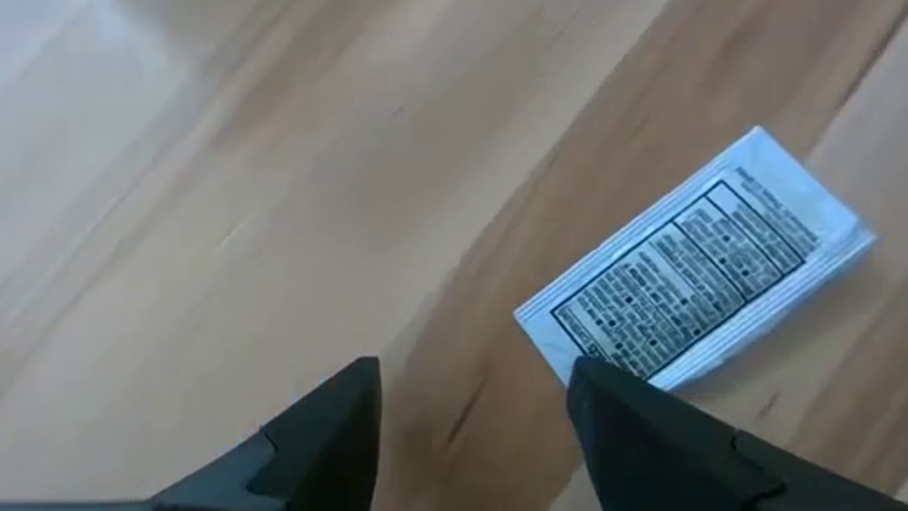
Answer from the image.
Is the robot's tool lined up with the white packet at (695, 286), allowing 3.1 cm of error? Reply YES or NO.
NO
